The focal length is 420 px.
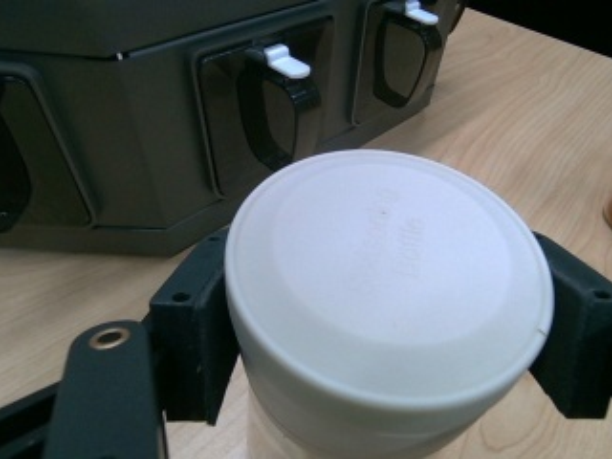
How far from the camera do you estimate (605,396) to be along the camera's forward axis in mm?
67

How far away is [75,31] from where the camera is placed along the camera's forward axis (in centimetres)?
14.1

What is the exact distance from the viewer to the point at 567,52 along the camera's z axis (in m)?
0.47

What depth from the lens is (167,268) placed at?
23.5 centimetres

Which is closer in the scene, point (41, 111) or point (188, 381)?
point (188, 381)

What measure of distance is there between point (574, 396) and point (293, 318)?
5.1cm

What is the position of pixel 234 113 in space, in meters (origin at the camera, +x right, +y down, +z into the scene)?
(-0.034, -0.055, 0.197)

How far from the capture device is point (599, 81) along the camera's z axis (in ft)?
1.41

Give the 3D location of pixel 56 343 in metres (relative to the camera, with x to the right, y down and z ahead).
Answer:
(-0.119, 0.055, 0.203)

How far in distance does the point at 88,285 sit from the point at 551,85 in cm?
45.6

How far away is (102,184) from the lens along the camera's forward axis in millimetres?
193

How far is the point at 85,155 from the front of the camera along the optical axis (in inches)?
7.09

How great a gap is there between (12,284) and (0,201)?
60 mm

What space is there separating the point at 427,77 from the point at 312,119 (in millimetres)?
112

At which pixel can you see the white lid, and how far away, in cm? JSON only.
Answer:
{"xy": [387, 278], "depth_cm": 5.8}

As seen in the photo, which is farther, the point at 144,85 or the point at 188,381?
the point at 144,85

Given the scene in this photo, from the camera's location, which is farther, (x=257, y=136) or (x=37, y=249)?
(x=37, y=249)

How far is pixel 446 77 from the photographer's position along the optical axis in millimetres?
416
